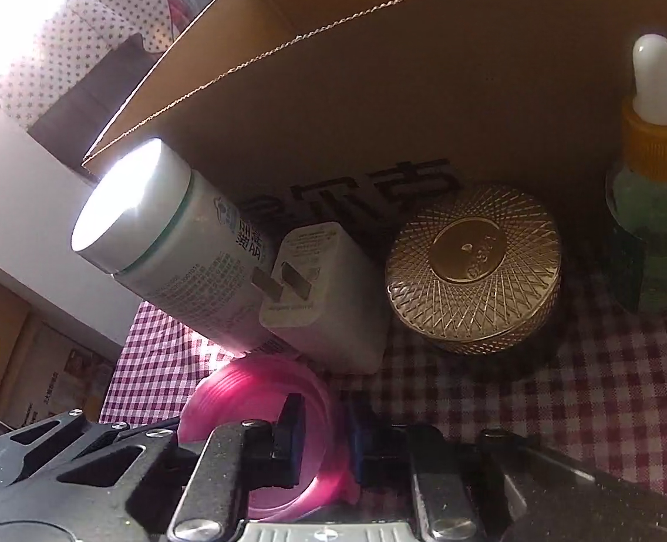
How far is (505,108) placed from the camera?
112mm

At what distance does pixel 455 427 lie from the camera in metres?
0.142

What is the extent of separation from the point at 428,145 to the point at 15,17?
74.41 inches

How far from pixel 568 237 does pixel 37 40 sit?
116.6 centimetres

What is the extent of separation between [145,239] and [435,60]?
10.7cm

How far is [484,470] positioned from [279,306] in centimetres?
9.8

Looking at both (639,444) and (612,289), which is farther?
(612,289)

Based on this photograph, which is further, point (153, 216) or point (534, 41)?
point (153, 216)

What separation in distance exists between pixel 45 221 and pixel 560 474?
3.141ft

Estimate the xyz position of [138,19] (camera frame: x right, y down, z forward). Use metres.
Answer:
(-0.558, -0.741, 1.038)

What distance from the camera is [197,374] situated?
224 mm

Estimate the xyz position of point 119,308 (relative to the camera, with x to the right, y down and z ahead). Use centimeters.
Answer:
(-47.7, 7.9, 90.1)

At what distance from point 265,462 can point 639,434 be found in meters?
0.114

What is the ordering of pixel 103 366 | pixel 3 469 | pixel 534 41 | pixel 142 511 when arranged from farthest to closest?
pixel 103 366 → pixel 3 469 → pixel 534 41 → pixel 142 511

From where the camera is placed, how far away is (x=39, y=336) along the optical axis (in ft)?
2.801

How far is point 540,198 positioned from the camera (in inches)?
5.51

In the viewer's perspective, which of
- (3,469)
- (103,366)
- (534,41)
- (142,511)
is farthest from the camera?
(103,366)

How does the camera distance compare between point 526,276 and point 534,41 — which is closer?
point 534,41

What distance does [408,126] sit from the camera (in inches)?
5.01

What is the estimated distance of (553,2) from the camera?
79mm

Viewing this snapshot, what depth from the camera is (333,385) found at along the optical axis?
178 millimetres

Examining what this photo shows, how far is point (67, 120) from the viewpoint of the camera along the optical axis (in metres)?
0.877

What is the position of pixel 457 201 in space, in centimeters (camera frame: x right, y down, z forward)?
(4.1, -2.3, 14.2)
